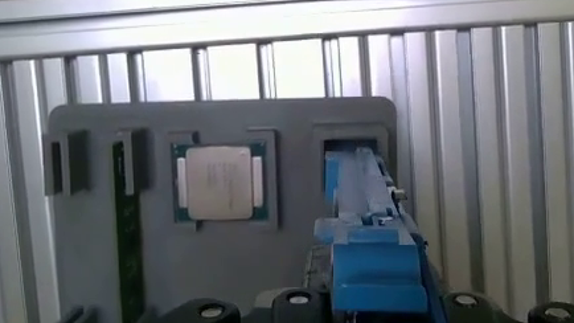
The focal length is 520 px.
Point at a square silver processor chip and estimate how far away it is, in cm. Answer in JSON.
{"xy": [218, 188], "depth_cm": 29.4}
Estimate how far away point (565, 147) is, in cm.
31.2
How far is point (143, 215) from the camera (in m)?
0.309
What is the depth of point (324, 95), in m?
0.310
